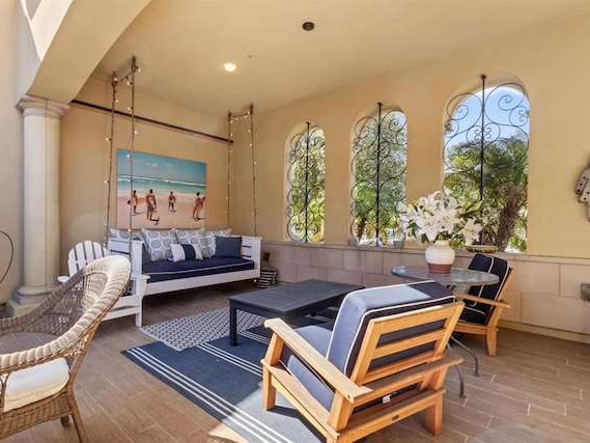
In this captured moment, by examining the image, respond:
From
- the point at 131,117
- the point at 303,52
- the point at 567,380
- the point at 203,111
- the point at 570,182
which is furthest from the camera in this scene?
the point at 203,111

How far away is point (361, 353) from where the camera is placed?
1.27 metres

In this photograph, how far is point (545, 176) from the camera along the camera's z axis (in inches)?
131

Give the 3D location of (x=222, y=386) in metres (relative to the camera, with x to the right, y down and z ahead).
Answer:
(-0.49, 1.11, 2.16)

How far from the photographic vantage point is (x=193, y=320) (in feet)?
11.7

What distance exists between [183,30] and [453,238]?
334cm

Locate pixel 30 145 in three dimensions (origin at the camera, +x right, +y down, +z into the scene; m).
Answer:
(-2.97, -0.85, 3.54)

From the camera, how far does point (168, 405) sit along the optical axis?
6.35 ft

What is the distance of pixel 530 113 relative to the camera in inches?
136

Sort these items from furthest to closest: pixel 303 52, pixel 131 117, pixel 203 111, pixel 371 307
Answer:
pixel 203 111 → pixel 131 117 → pixel 303 52 → pixel 371 307

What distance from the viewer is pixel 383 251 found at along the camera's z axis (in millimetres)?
4312

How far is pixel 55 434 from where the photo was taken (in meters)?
1.64

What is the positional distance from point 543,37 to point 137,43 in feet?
14.0

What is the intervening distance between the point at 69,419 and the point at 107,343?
116cm

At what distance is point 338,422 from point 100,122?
4.83 metres

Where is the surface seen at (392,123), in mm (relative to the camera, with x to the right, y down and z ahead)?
(1323, -1330, 4479)

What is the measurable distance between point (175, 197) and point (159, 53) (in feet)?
7.28

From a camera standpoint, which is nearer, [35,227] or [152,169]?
[35,227]

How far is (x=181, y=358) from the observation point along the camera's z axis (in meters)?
2.58

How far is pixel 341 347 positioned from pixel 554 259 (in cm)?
302

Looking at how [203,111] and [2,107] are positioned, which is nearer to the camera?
[2,107]

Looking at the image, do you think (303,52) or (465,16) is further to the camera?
(303,52)

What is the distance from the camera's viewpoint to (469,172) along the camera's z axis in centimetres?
389
